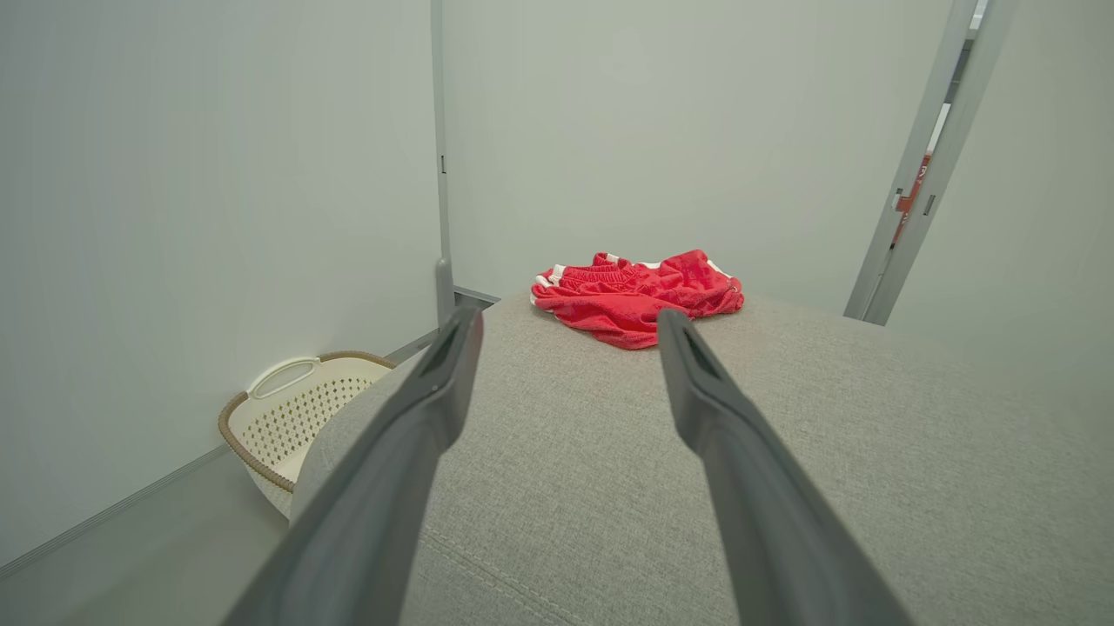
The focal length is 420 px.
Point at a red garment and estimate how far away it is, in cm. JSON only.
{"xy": [605, 298], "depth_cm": 44.0}
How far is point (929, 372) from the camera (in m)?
0.406
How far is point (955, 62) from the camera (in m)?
0.625
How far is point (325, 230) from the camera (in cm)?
71.1
